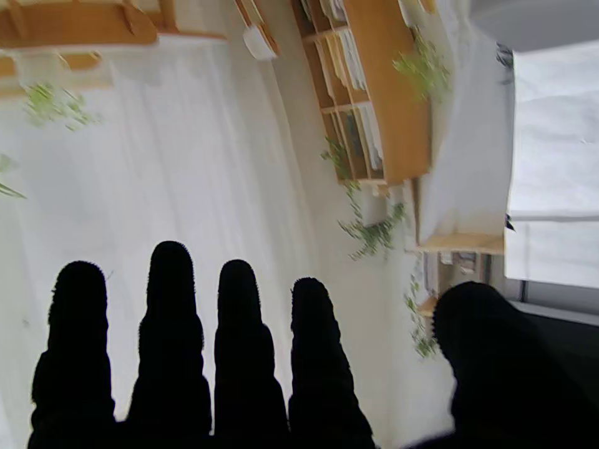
1. Say the depth of pixel column 50, row 222. No need to be exact.
The camera is 32 cm from pixel column 50, row 222.
2. What's the camera's distance to pixel column 14, row 65? No need to be exact.
It's roughly 32 cm from the lens.
3. how far is it pixel column 355, row 114 to pixel column 50, row 222
No need to be exact.
Straight line: 46 cm.
4. does pixel column 27, row 144 sit closer to the lens than pixel column 452, row 133 does
yep
5. Is pixel column 355, row 114 nearer the camera than pixel column 427, row 304, or is it the reverse?
Going with pixel column 355, row 114.
6. Tell me the distance from the viewpoint to pixel column 316, row 229. No need to be exact.
It's 50 cm away.
